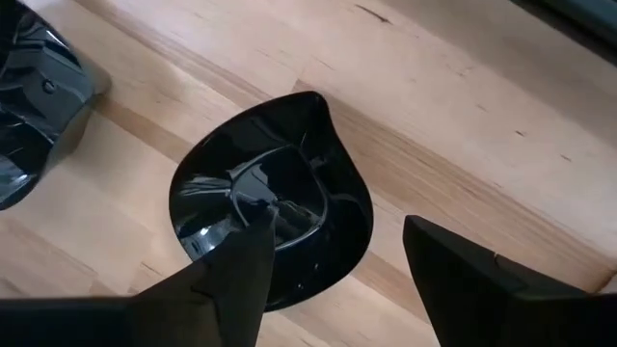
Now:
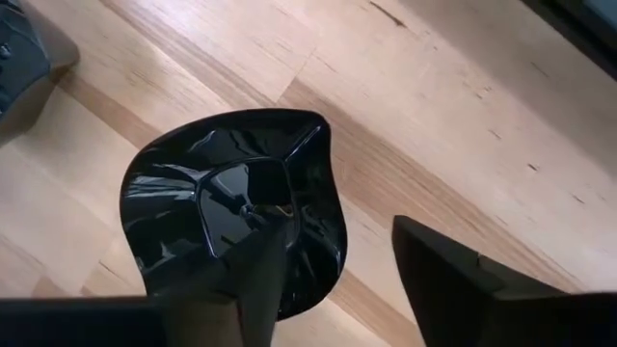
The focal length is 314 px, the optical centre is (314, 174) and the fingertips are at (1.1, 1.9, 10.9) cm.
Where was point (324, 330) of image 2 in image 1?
[347, 303]
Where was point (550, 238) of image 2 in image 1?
[546, 196]
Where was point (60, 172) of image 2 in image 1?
[103, 186]
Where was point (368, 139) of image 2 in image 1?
[367, 124]
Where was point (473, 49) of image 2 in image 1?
[452, 34]
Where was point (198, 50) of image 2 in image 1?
[212, 65]
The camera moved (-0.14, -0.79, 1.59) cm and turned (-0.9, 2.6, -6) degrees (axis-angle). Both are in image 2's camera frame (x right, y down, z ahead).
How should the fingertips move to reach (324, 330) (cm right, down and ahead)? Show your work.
Same point in image 1: (347, 303)
Lens distortion: small
Corrected for the turn = (347, 303) rotated by (0.9, -2.6, 6) degrees = (319, 299)
Parallax in y = 299 - 330 = -31 px
Pixels from centre = 299 - 174 = 125 px
Depth = (focal length · move down - pixels from centre · move ahead) / parallax = (314 · (-0.79) - 125 · 1.59) / (-31) = (-248.06 - 198.75) / (-31) = -446.81 / (-31) = 14.4 cm
Right of the camera = (x - centre x) · depth / focal length = (324 - 314) · 14.4 / 314 = 0.5 cm
Down from the camera = (y - centre y) · depth / focal length = (330 - 174) · 14.4 / 314 = 7.2 cm
Offset = (right, down, depth) - fingertips = (0.5, 7.2, 14.4) - (1.1, 1.9, 10.9) = (-0.6, 5.3, 3.5) cm
Between the fingers? no
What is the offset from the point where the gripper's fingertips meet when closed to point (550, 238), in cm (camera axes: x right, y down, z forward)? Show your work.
Same point in image 1: (546, 196)
Lens distortion: small
Corrected for the turn = (546, 196) rotated by (0.9, -2.6, 6) degrees = (521, 213)
Parallax in x = 521 - 550 = -29 px
Pixels from centre = 521 - 314 = 207 px
Depth = (focal length · move right - pixels from centre · move ahead) / parallax = (314 · (-0.14) - 207 · 1.59) / (-29) = (-43.96 - 329.13) / (-29) = -373.09 / (-29) = 12.9 cm
Right of the camera = (x - centre x) · depth / focal length = (550 - 314) · 12.9 / 314 = 9.7 cm
Down from the camera = (y - centre y) · depth / focal length = (238 - 174) · 12.9 / 314 = 2.6 cm
Offset = (right, down, depth) - fingertips = (9.7, 2.6, 12.9) - (1.1, 1.9, 10.9) = (8.6, 0.7, 2.0) cm
Between the fingers? no
